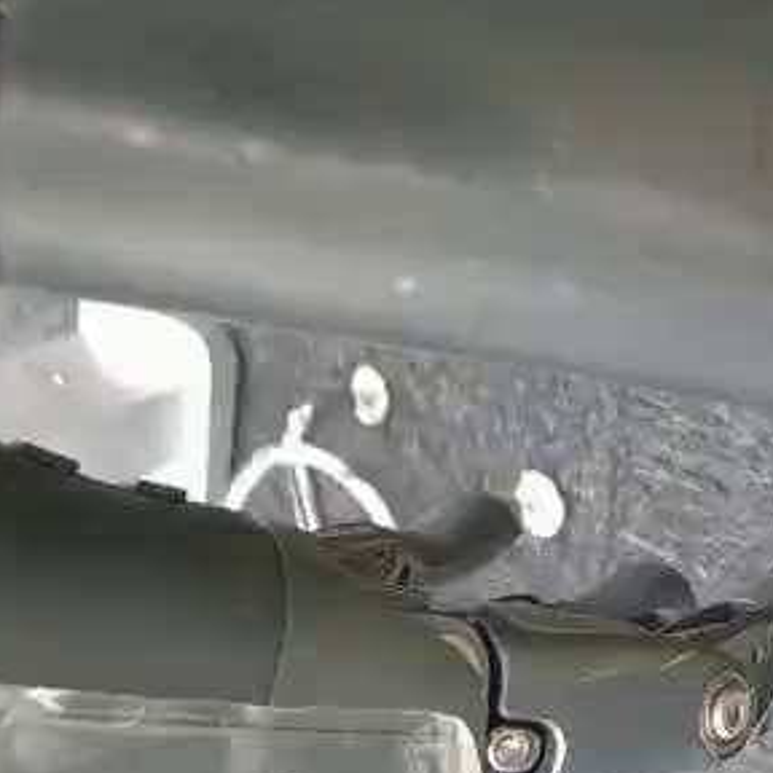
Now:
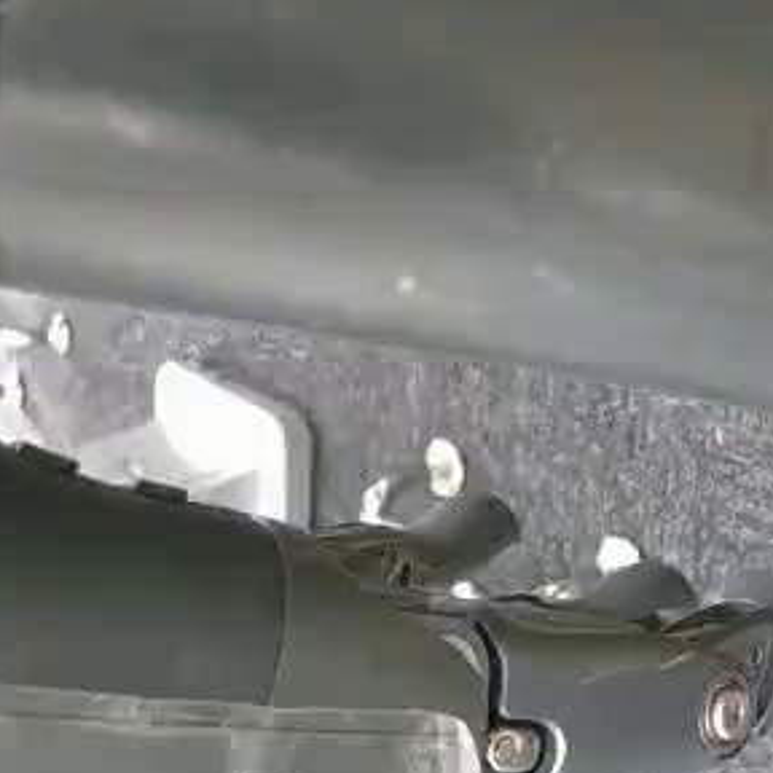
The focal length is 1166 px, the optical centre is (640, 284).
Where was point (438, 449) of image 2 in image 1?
[364, 376]
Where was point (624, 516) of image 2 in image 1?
[543, 452]
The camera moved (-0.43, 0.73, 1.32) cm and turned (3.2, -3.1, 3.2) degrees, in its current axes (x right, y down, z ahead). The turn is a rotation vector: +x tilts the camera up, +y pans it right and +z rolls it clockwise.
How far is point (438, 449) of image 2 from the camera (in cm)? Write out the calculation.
Same point in image 1: (364, 376)
Lens distortion: small
Corrected for the turn = (364, 376) rotated by (-3.2, 3.1, -3.2) degrees = (436, 454)
Disparity in y = 454 - 449 = 5 px, too small to triangulate
Depth by eye: about 87.6 cm
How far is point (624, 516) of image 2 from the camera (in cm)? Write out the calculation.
Same point in image 1: (543, 452)
Lens distortion: small
Corrected for the turn = (543, 452) rotated by (-3.2, 3.1, -3.2) degrees = (617, 522)
Disparity in x = 617 - 624 = -7 px, too small to triangulate
Depth by eye: about 76.1 cm
